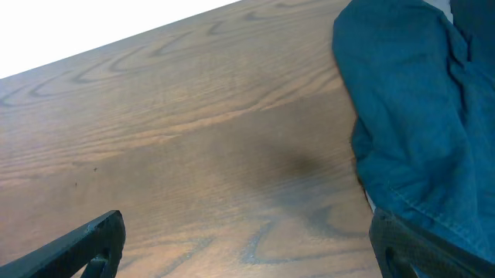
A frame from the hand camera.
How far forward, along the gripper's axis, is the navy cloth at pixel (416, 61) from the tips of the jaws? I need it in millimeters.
~294 mm.
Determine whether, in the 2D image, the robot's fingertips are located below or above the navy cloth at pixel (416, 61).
Below.
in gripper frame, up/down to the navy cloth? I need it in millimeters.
Up 24 mm.
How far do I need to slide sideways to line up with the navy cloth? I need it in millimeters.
Right 239 mm.
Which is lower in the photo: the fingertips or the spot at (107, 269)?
The spot at (107, 269).
